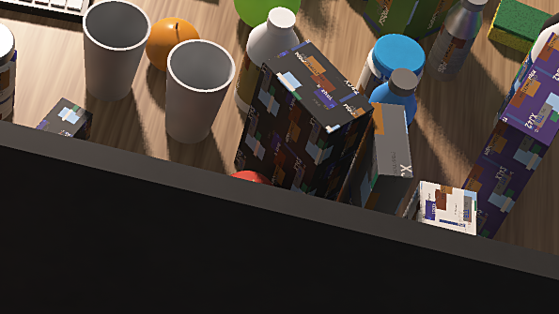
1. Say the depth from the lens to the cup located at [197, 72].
1.39 meters, roughly.
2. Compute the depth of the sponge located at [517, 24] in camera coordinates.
I'd estimate 1.58 meters.
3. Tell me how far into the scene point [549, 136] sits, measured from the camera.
Roughly 1.24 meters from the viewpoint.
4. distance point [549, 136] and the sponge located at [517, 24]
It's about 0.37 meters.
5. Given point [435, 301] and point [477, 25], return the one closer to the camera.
Closer: point [435, 301]
